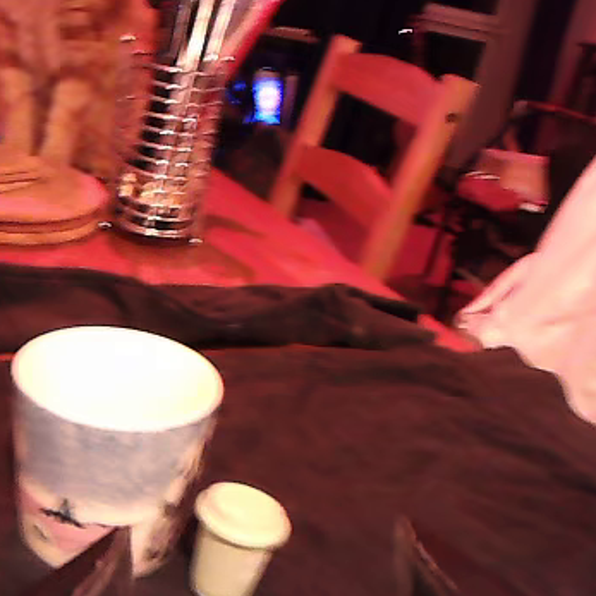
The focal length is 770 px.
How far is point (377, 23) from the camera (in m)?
2.51
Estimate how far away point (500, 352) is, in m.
0.57
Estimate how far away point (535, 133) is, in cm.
279.7
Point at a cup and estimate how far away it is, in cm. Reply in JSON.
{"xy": [115, 404], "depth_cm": 35.2}
